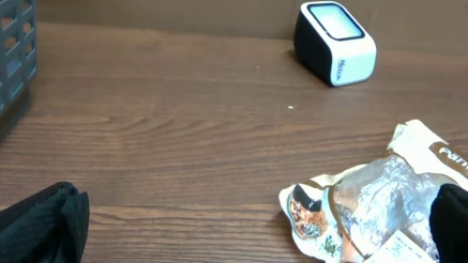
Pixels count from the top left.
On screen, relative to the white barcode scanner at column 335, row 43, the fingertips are lower.
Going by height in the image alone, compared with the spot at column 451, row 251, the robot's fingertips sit higher.
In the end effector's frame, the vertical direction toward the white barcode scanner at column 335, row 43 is down.
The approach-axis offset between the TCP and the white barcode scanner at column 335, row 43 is 39.6 centimeters.
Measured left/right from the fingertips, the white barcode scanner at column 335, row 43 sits 12.5 centimeters to the right.
